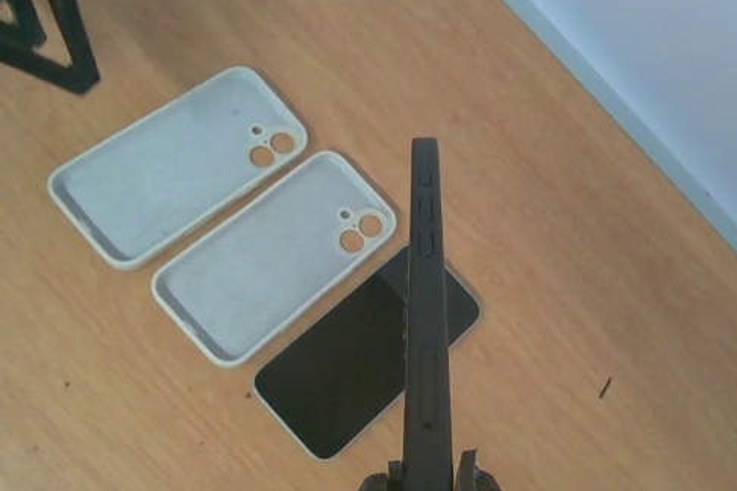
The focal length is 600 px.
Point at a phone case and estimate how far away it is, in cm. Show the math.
Position in the image: (143, 188)
Edges: (80, 229), (278, 97)
Apparent span = sqrt((278 - 80)^2 + (229 - 97)^2) = 238 px
Physical span ≈ 15.2 cm
Distance from the camera = focal length * physical span / apparent span = 600 * 15.2 / 238 = 38.3 cm
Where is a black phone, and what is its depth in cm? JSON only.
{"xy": [328, 385], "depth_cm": 36.6}
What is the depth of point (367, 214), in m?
0.405
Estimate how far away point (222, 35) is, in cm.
41.3
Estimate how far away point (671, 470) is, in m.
0.420
